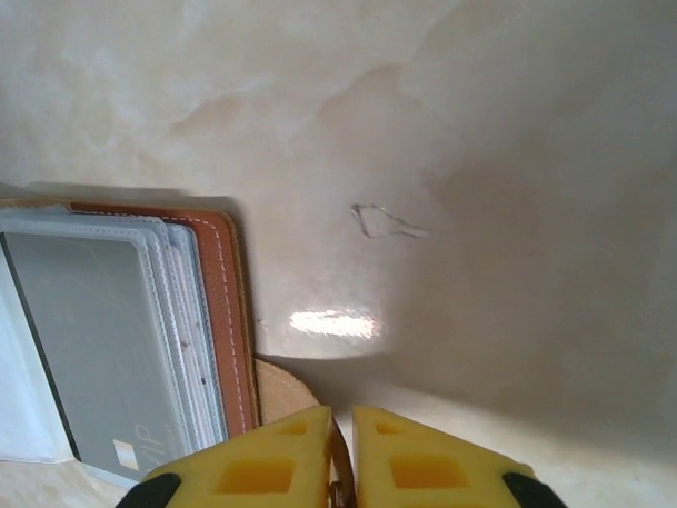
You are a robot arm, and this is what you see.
Relative to the camera, the spot at (x=587, y=505) sits at a depth of 9.4 centimetres.
The spot at (x=344, y=100) lies at roughly 8.9 centimetres from the camera.
The spot at (x=476, y=48) lies at a distance from the spot at (x=260, y=96) of about 4.5 centimetres.
In camera coordinates, the spot at (x=145, y=466) has a depth of 14.0 centimetres.
Looking through the camera, the spot at (x=260, y=96) is about 9.6 centimetres away.
The spot at (x=674, y=356) appears at a camera distance of 7.8 centimetres.
The spot at (x=476, y=48) has a depth from the camera of 7.6 centimetres.
As the crow flies, the spot at (x=88, y=161) to the spot at (x=344, y=100) is 8.0 centimetres.
